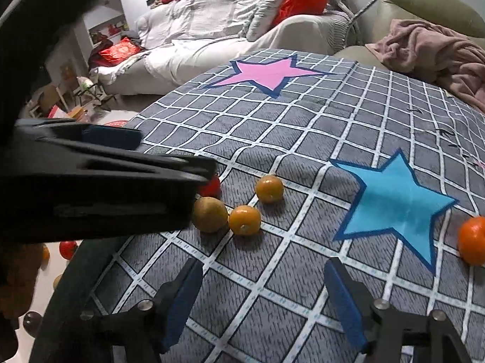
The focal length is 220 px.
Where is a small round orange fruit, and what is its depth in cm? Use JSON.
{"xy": [270, 186], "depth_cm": 16.0}
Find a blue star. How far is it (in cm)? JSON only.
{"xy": [390, 202], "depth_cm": 15.1}
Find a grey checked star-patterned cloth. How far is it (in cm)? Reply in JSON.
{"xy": [263, 351], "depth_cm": 10.6}
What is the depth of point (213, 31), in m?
1.25
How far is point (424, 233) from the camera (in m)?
0.14
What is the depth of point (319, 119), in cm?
23.3
